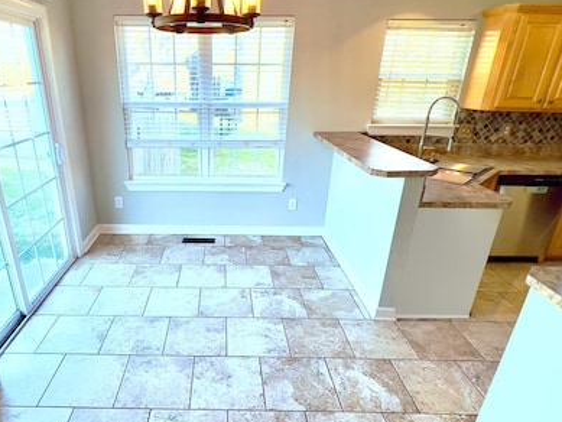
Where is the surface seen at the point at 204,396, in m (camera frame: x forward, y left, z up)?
(1.87, 0.42, -1.01)

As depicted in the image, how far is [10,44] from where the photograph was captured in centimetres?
222

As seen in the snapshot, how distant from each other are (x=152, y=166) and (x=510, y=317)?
327cm

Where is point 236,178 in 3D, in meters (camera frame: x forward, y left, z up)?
(3.80, 0.50, 0.32)

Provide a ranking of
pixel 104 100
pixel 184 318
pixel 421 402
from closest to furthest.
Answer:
pixel 421 402, pixel 184 318, pixel 104 100

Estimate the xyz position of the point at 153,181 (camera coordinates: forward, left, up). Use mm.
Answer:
(3625, 1337, 297)

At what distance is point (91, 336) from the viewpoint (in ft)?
7.17

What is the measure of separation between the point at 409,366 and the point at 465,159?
2216 millimetres

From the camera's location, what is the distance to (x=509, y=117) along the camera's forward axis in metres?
3.97

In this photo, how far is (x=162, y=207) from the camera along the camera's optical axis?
12.3 feet

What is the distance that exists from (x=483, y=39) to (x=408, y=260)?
7.54ft

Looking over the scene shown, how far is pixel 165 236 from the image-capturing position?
3.75m

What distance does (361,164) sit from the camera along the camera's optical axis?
2499 mm

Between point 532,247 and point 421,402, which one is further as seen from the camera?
point 532,247

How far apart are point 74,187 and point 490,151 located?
3952mm

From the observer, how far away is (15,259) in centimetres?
215

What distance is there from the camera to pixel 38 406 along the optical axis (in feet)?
5.40

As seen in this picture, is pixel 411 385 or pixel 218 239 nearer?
pixel 411 385

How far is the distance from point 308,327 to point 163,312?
103 cm

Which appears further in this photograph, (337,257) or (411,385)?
(337,257)

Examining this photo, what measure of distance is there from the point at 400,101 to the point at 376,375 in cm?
260

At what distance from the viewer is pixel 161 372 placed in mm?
1983

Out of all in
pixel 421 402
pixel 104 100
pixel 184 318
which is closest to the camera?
pixel 421 402
